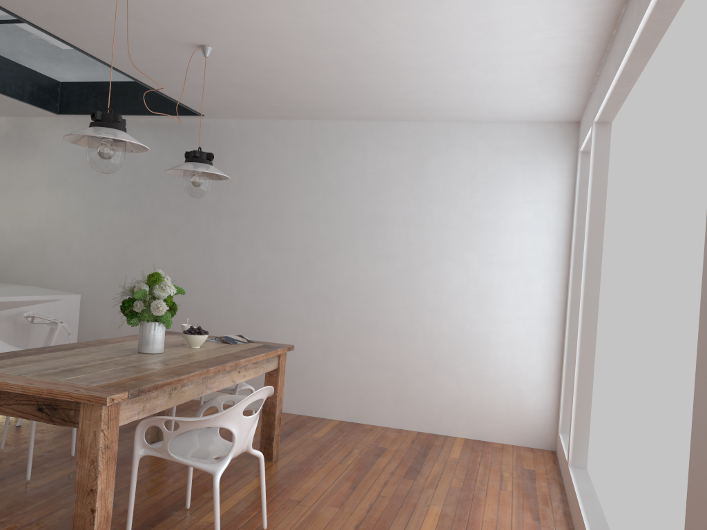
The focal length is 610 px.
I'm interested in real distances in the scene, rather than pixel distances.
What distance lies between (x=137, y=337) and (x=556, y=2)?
9.78 feet

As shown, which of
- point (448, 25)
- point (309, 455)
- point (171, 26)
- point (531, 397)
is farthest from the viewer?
point (531, 397)

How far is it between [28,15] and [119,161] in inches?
49.9

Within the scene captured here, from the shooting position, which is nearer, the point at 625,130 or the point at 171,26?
the point at 171,26

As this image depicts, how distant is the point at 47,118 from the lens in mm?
5921

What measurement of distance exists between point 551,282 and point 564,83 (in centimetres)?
155

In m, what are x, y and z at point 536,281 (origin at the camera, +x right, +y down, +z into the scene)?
(1.41, 0.12, 4.71)

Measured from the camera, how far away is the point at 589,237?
3703mm

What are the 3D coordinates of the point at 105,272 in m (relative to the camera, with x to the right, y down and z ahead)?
(-2.31, 0.07, 5.70)

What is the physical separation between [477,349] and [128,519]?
2.95 metres

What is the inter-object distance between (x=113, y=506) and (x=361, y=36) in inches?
107

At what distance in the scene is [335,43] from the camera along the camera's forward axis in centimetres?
341

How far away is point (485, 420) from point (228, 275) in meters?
2.47

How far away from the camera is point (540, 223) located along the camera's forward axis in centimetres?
472

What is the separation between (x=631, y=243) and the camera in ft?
19.4

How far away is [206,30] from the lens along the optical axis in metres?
3.36

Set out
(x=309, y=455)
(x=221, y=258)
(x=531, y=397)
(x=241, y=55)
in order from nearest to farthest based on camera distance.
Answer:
(x=241, y=55)
(x=309, y=455)
(x=531, y=397)
(x=221, y=258)

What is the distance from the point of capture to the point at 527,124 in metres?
4.76

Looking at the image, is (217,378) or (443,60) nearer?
(217,378)

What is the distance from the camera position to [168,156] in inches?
219

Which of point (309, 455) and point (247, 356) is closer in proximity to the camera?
point (247, 356)

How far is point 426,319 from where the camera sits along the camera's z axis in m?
4.92

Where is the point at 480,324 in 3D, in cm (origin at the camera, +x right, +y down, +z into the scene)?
(100, 46, 481)
